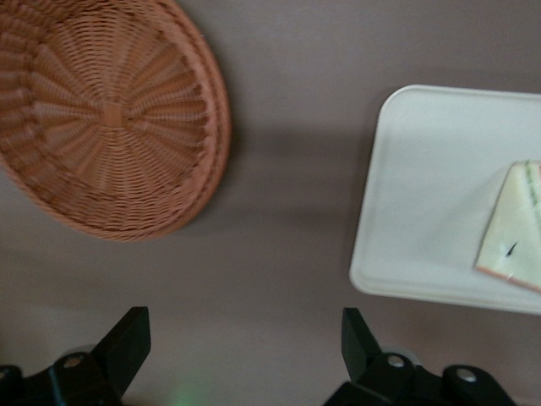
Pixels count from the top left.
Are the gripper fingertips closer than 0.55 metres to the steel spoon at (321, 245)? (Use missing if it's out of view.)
missing

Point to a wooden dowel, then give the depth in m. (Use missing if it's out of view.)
missing

Locate any basket with one point. (Use missing if it's out of view.)
(110, 119)

Can you see the tray?
yep

